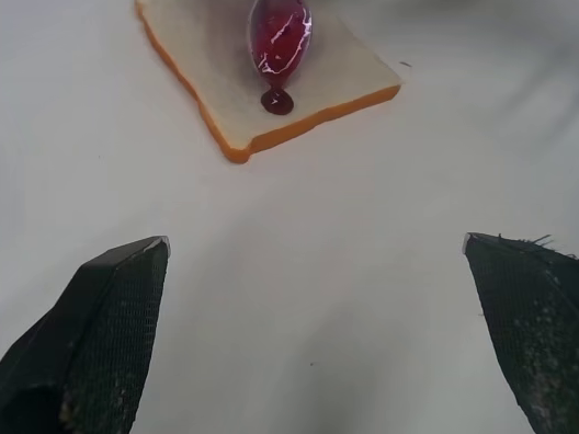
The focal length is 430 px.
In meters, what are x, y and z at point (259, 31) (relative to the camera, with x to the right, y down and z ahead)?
(-0.014, -0.085, 0.195)

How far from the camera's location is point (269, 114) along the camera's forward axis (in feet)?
0.660

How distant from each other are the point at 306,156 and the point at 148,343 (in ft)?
0.442

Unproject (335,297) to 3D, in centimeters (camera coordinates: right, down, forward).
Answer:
(1.7, 3.1, 16.8)

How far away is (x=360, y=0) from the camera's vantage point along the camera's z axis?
28.1cm

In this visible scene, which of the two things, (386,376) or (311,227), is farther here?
(311,227)

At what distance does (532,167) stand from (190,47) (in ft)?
0.630

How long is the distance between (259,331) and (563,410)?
0.335 ft

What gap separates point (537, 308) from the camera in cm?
7.6

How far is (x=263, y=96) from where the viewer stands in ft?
0.675

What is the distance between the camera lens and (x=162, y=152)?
7.47 inches

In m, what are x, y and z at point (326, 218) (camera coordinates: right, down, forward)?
(0.016, 0.001, 0.189)

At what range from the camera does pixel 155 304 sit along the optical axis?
9.4 centimetres

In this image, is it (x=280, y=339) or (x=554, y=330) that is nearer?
(x=554, y=330)

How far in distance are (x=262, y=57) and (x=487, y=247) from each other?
5.53 inches

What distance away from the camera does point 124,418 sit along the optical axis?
7.4cm

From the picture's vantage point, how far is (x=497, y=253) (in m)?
0.091

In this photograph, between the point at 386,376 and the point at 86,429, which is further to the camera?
the point at 386,376

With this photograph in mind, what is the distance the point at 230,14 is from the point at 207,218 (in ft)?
0.403

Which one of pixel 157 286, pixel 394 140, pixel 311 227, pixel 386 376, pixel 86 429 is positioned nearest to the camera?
pixel 86 429

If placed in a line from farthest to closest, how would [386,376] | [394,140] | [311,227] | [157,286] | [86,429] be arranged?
[394,140]
[311,227]
[386,376]
[157,286]
[86,429]

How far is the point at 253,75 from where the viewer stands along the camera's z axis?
0.212 metres
